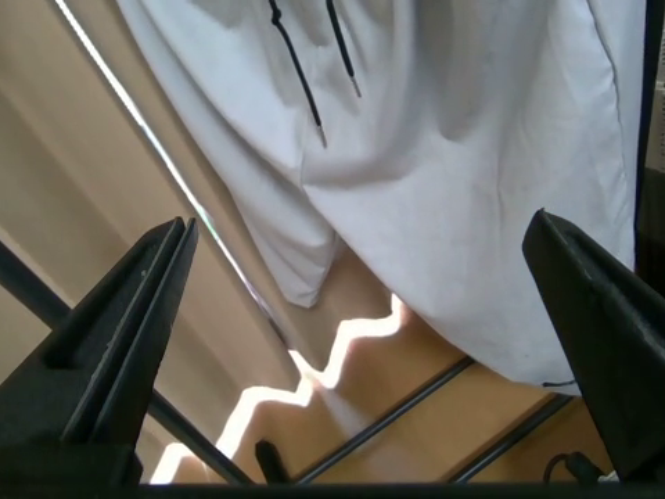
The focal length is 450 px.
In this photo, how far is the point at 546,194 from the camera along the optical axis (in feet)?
1.07

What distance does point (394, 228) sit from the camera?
0.45 metres

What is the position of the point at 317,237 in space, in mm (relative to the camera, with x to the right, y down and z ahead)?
(-19, -15, 581)

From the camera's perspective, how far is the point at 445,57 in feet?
1.09

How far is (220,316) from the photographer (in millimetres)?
717

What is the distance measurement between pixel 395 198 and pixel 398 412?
529 millimetres

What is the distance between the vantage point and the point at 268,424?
0.87 m

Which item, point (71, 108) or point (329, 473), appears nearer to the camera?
point (71, 108)

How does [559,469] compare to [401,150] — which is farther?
[559,469]

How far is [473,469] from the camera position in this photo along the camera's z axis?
721mm

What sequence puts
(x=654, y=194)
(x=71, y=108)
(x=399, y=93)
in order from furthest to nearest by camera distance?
(x=654, y=194) > (x=71, y=108) > (x=399, y=93)

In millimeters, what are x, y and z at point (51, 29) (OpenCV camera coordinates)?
(-282, -221, 445)

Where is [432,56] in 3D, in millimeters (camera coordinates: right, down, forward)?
(76, -145, 338)

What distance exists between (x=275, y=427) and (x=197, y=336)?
269 mm

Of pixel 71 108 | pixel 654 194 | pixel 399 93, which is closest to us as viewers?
pixel 399 93

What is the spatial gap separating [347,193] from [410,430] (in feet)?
1.75

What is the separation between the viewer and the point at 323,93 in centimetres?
39.9

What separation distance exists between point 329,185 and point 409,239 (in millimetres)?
96

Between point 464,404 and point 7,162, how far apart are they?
770 mm

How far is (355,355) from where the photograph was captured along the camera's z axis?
37.04 inches

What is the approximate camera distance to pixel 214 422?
832 millimetres

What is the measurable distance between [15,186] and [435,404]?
724mm

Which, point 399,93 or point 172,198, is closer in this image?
point 399,93
